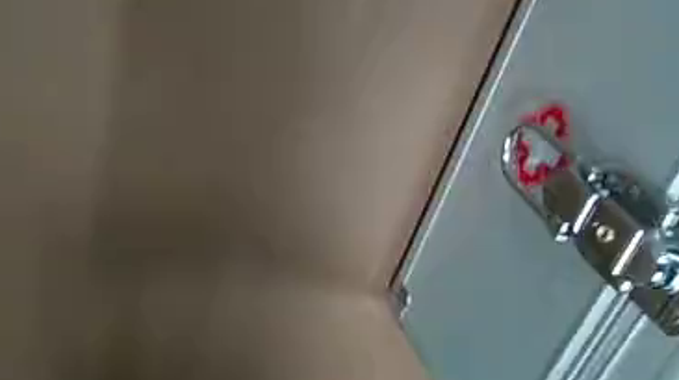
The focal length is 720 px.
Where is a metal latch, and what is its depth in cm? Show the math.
Location: (620, 227)
Endpoints: (581, 257), (645, 182)
Size in the image = √((645 - 581)² + (257 - 182)²) = 99 px
Actual size ≈ 3.2 cm
Distance = focal length × actual size / size in the image = 720 × 3.2 / 99 = 23.3 cm
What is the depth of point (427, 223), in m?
0.34
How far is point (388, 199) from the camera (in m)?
0.34
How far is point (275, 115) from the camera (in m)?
0.29
